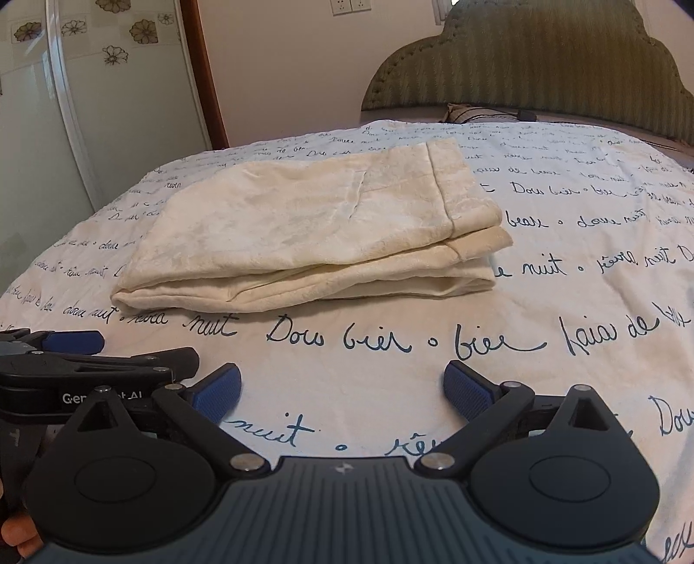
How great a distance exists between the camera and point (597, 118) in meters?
1.025

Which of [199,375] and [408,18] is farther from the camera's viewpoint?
[408,18]

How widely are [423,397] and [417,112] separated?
4.740ft

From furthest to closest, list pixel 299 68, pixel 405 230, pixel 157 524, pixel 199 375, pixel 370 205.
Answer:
pixel 299 68
pixel 370 205
pixel 405 230
pixel 199 375
pixel 157 524

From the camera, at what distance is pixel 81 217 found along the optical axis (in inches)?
29.60

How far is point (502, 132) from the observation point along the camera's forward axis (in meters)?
0.529

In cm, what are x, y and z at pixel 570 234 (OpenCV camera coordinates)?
(18.2, -4.7, 21.4)

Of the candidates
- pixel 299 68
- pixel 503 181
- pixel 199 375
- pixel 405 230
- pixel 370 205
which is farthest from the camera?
pixel 299 68

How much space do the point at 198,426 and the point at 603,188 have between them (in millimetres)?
427

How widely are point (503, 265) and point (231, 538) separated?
0.209 metres

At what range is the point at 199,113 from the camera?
4.394 feet

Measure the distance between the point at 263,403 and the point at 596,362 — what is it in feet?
0.557

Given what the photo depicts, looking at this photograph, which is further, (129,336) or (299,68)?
(299,68)

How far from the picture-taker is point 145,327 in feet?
0.668

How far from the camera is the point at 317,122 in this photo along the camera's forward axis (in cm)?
139.7

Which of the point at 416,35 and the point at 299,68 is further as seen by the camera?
the point at 299,68

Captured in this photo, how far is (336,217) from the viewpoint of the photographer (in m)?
0.238

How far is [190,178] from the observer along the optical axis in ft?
1.789

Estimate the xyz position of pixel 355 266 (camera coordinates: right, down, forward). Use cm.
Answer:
(0.6, -1.5, 18.4)

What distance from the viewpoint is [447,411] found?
0.131 m

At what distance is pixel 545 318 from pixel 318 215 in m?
0.179

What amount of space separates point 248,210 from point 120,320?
15.4cm

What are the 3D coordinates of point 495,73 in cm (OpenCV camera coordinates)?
(64.7, -94.8, 105.4)
